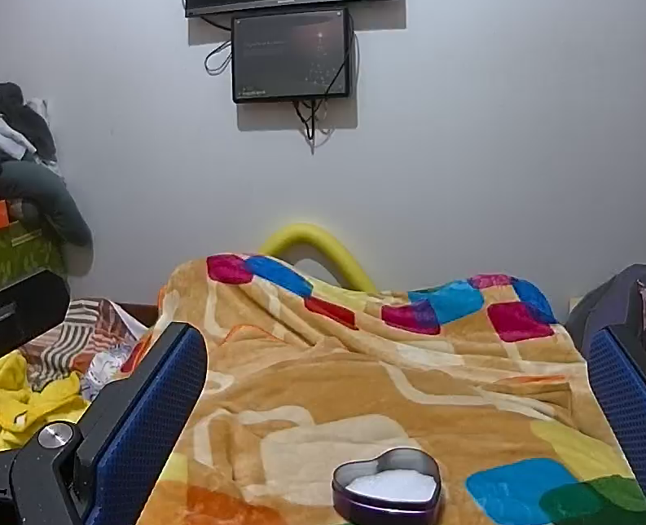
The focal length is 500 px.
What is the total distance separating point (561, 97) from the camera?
1.47 metres

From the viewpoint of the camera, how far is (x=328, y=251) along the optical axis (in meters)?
1.73

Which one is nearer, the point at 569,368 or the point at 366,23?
the point at 569,368

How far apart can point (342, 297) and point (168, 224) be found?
3.310ft

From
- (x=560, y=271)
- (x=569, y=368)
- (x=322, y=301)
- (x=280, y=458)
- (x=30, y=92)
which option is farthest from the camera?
(x=30, y=92)

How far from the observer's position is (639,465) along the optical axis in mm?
92

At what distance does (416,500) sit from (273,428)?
0.21m

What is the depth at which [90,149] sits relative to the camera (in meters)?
1.81

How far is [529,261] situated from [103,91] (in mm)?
1702

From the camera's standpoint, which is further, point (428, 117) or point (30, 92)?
point (30, 92)

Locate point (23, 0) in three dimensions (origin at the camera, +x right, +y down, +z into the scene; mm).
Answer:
(-1348, -1049, 1679)

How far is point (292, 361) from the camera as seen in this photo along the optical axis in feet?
2.21

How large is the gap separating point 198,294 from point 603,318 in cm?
123.8

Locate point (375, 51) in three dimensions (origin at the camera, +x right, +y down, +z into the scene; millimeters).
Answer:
(160, -684, 1537)

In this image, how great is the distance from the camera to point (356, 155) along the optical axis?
1.65 meters

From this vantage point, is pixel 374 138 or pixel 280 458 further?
pixel 374 138

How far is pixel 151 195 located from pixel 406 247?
963 mm

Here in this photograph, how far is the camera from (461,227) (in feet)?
5.47

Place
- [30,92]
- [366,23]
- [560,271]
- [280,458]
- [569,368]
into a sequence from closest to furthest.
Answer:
[280,458] → [569,368] → [366,23] → [560,271] → [30,92]

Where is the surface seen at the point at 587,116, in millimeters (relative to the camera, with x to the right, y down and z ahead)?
(887, -477, 1477)

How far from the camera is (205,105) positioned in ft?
5.53

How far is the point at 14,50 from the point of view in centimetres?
174.9

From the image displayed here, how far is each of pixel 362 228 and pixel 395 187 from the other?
182mm
